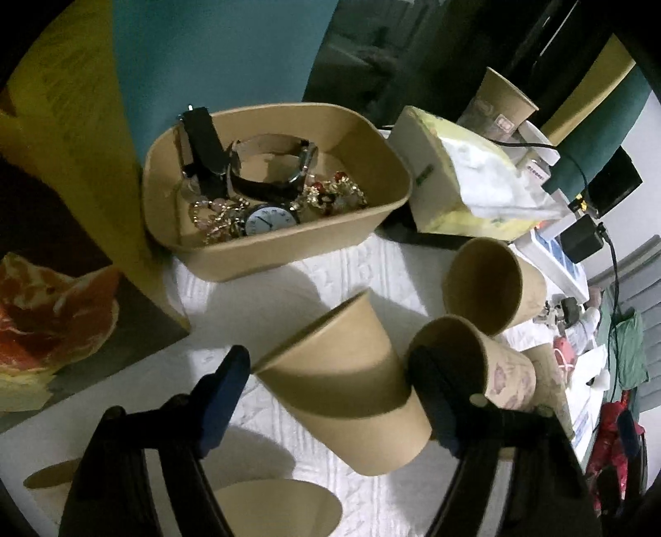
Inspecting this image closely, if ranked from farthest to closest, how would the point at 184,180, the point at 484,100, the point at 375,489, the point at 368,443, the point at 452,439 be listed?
the point at 484,100
the point at 184,180
the point at 375,489
the point at 368,443
the point at 452,439

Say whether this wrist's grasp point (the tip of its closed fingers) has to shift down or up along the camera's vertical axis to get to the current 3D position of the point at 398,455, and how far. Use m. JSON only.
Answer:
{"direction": "down", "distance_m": 0.049}

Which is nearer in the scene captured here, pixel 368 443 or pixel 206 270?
pixel 368 443

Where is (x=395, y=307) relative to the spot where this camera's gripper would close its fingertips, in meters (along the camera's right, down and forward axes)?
(0.052, -0.015, 0.059)

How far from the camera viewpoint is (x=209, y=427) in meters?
0.065

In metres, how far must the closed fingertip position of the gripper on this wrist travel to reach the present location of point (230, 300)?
0.075

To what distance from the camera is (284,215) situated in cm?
17.6

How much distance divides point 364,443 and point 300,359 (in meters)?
0.051

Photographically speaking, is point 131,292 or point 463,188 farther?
point 463,188

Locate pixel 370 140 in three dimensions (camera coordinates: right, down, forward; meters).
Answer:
(0.037, -0.120, 0.189)

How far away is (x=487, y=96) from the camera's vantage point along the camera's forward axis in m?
0.194

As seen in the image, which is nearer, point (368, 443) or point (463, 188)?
point (368, 443)

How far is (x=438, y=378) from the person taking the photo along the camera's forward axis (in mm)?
82

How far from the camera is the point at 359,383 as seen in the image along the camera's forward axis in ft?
0.297

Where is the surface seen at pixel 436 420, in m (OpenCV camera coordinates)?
(0.040, 0.050, 0.076)

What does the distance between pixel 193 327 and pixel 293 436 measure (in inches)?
3.73

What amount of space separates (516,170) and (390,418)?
8.93 inches

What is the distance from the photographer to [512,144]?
203 mm

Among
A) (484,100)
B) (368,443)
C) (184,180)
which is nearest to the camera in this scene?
(368,443)

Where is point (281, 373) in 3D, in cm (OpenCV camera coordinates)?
(-1.6, 3.3, 8.7)

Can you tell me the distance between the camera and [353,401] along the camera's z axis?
3.53 inches

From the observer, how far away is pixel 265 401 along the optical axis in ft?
0.468

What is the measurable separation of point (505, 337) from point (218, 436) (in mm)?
257

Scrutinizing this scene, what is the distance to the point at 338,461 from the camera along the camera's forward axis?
13.7cm

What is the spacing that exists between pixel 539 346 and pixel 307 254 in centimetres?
20.2

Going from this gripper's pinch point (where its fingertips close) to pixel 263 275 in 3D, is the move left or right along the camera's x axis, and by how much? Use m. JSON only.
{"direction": "left", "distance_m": 0.044}

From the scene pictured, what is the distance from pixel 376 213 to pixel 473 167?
0.277ft
